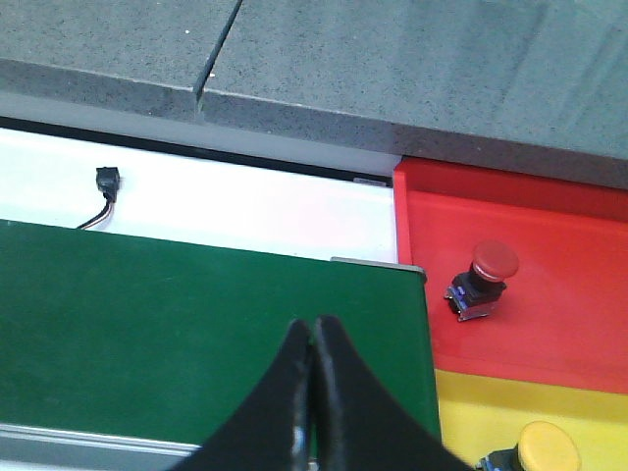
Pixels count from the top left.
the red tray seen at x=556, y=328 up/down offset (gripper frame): 0.18 m down
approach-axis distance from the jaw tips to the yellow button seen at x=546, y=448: 0.14 m
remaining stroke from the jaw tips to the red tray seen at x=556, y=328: 0.29 m
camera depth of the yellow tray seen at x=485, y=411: 0.39 m
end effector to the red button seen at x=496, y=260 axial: 0.26 m
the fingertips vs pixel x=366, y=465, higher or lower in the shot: higher
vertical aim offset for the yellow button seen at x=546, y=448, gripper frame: 0.16 m down
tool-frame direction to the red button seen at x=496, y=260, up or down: down
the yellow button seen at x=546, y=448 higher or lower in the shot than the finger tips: lower
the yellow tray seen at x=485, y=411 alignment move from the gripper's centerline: 0.13 m to the right, 0.20 m down
